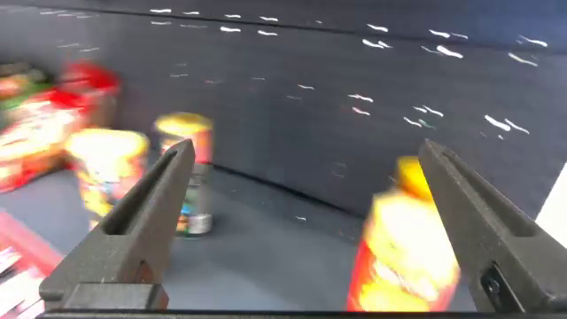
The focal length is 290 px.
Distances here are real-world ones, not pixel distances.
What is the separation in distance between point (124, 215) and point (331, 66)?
1.317ft

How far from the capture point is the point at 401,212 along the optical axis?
23.3 cm

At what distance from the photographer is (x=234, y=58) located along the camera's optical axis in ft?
1.666

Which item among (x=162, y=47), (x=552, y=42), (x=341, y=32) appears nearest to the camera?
(x=552, y=42)

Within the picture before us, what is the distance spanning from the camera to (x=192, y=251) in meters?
0.453

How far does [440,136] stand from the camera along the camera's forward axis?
396 millimetres

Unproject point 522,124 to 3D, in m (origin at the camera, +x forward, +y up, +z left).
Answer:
(0.349, 0.046, -0.296)

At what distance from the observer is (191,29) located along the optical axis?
0.525m

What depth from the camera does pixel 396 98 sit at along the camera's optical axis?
0.407 meters

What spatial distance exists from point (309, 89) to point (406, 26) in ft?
0.529

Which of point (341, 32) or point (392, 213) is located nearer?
point (392, 213)

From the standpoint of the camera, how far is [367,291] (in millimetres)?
261

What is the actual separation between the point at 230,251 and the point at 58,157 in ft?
1.581

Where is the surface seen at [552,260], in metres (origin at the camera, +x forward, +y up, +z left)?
(0.066, -0.023, -0.063)

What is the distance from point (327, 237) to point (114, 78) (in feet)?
1.962

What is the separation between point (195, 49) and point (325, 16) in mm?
259

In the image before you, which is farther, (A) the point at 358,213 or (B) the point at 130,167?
(A) the point at 358,213

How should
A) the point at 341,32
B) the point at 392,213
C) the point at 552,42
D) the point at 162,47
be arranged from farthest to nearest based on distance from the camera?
the point at 162,47
the point at 341,32
the point at 552,42
the point at 392,213

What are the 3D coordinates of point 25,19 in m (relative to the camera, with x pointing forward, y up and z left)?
(0.759, 0.378, 0.671)

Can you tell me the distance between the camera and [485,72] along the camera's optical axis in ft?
1.142

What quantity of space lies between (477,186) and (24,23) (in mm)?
1077

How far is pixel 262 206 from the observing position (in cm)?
57.6

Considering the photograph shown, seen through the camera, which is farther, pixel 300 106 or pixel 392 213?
pixel 300 106
